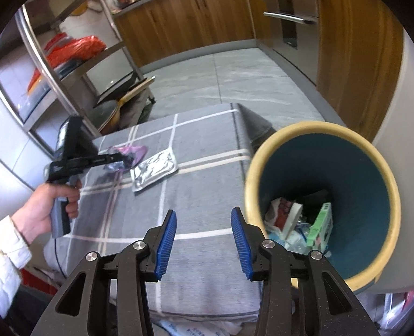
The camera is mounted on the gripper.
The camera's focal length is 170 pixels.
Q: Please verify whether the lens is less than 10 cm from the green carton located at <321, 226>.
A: No.
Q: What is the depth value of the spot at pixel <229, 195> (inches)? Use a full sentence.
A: Seen from the camera, the spot at pixel <229, 195> lies at a depth of 9.7 in.
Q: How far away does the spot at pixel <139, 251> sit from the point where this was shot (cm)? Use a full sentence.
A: The spot at pixel <139, 251> is at a depth of 6.8 cm.
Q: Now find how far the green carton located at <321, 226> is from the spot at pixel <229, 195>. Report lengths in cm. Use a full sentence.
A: The actual distance between the spot at pixel <229, 195> and the green carton located at <321, 226> is close to 21.3 cm.
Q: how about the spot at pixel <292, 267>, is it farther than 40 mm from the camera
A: Yes.
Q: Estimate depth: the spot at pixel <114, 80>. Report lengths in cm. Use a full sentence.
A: The estimated depth of the spot at pixel <114, 80> from the camera is 93.6 cm.
